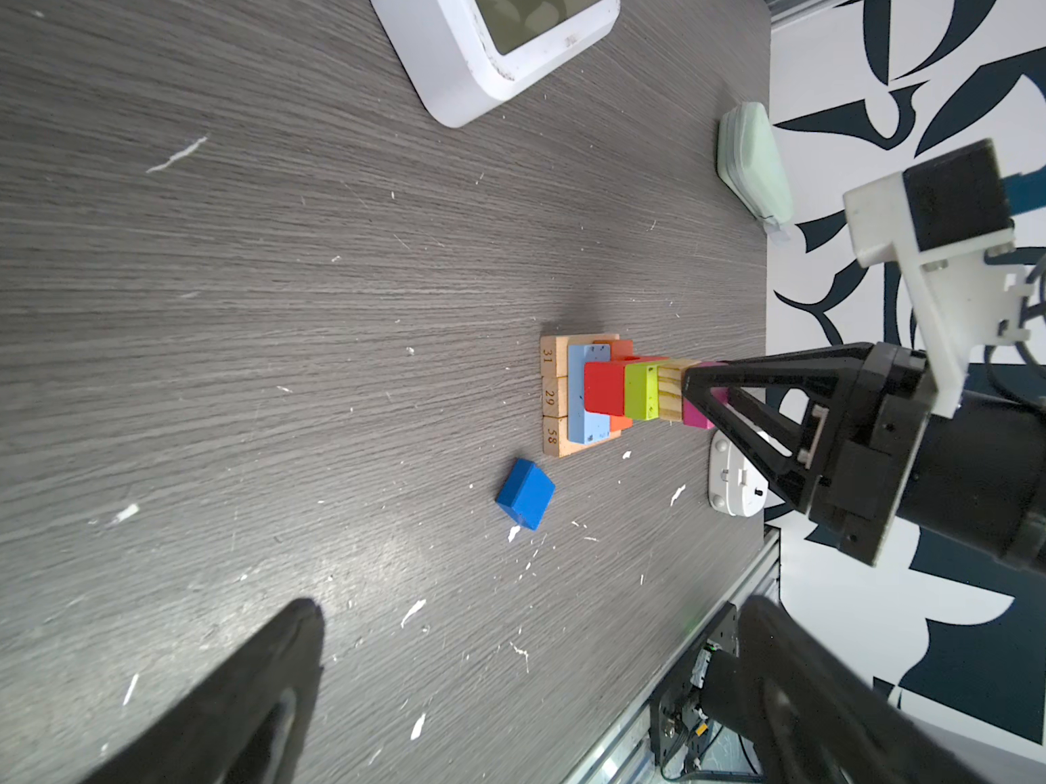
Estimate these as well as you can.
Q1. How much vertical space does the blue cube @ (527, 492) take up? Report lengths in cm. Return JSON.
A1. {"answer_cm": 1.5}

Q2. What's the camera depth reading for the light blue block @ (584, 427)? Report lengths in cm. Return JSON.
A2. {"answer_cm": 29.7}

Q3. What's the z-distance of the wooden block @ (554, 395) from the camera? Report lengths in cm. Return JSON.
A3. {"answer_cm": 29.5}

